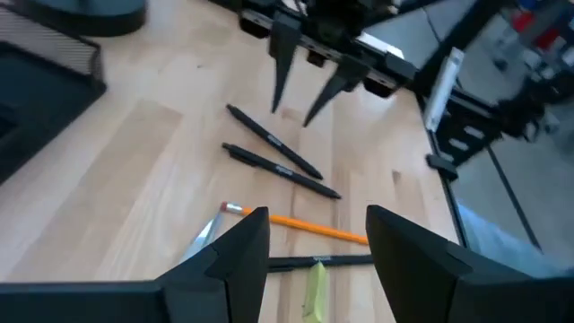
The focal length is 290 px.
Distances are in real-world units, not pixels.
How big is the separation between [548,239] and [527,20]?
339.9 centimetres

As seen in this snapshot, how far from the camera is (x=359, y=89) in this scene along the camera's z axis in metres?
0.515

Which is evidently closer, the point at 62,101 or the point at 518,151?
the point at 62,101

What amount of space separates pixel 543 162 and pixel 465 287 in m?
3.797

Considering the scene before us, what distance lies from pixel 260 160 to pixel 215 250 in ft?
0.826

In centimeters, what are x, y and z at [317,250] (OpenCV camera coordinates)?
(2.8, 8.6, 28.8)

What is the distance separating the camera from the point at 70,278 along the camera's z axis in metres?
0.201

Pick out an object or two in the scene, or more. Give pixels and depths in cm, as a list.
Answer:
- orange pencil (300, 226): 29.3 cm

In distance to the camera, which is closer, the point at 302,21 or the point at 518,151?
the point at 302,21

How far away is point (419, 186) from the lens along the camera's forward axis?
412 millimetres

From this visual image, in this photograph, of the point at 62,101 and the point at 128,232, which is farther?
the point at 62,101

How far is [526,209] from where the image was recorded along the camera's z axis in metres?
2.259

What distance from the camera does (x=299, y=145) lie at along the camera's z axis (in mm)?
368

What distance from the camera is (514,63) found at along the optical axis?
4.047 m

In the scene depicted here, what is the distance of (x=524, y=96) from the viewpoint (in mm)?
600

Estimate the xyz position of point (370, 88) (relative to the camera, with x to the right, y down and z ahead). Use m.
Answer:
(0.089, -0.083, 0.315)

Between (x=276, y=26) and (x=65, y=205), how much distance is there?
0.232 meters

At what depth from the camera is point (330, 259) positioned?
278 millimetres
